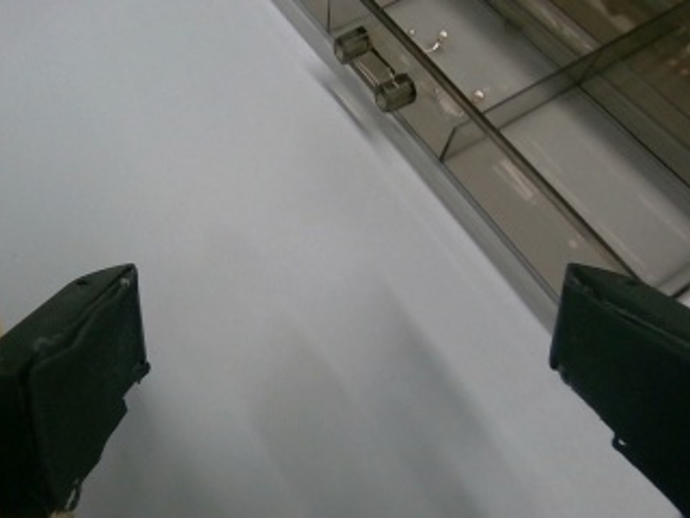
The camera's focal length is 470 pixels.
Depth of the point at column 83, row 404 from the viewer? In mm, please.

Looks like 65 mm.

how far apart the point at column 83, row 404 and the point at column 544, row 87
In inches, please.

Around 7.1 in, point to point.

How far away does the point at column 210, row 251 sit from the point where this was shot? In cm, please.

It's roughly 14.5 cm from the lens.

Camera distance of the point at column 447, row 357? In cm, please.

Close to 13.9 cm.

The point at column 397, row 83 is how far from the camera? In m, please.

Around 0.155 m.

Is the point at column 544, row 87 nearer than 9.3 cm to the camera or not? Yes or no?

no

